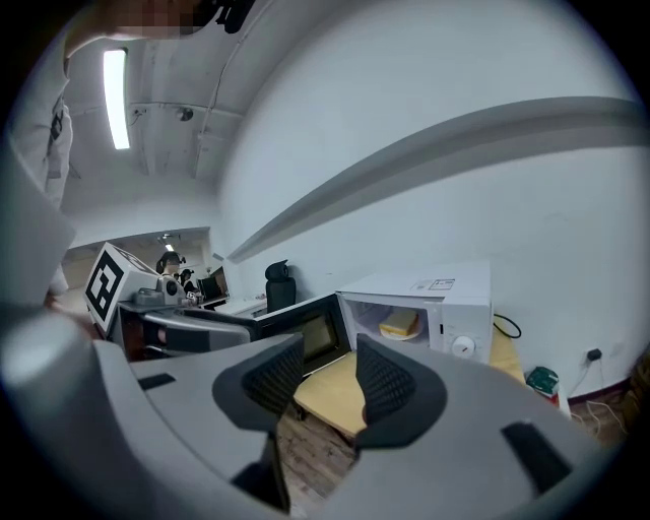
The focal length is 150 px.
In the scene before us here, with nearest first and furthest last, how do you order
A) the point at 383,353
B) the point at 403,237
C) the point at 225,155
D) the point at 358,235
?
the point at 383,353
the point at 403,237
the point at 358,235
the point at 225,155

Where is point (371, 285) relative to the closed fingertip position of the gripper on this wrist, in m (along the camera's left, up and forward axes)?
(-0.143, -0.029, 0.368)

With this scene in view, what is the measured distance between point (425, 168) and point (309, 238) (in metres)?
0.867

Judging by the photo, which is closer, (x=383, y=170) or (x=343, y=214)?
(x=383, y=170)

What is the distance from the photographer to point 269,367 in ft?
0.222

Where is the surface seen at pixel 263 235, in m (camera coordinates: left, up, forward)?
(0.718, 0.278, 1.614)

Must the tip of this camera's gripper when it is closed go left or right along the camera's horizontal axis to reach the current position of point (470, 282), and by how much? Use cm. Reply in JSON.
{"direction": "right", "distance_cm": 30.6}

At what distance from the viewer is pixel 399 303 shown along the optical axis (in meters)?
0.335

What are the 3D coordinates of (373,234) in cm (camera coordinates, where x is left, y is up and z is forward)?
(-24.3, 14.2, 80.7)

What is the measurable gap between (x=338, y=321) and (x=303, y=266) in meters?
0.803

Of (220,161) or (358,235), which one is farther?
(220,161)

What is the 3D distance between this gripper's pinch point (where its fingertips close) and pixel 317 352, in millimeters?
465

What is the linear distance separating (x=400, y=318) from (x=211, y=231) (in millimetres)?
3370

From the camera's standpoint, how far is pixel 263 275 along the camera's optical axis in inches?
72.83

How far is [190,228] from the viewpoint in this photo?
2.305m

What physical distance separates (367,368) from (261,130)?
185.8 centimetres

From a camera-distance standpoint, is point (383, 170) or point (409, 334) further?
point (383, 170)

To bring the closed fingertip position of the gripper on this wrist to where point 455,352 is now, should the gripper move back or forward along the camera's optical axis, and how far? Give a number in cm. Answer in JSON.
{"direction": "forward", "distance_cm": 9.5}

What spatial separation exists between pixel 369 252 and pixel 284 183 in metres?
0.753

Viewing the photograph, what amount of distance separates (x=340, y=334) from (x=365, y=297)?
19.0 cm

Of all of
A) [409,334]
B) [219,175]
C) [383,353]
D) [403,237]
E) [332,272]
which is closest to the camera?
[383,353]

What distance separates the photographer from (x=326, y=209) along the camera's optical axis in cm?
100.2

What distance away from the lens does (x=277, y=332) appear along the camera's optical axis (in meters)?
0.435

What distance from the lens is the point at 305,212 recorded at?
112.9 cm

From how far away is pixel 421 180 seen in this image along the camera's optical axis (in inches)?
23.46

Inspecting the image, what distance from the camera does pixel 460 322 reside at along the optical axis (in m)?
0.201

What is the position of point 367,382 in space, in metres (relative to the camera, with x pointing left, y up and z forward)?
(-0.027, -0.087, 0.090)
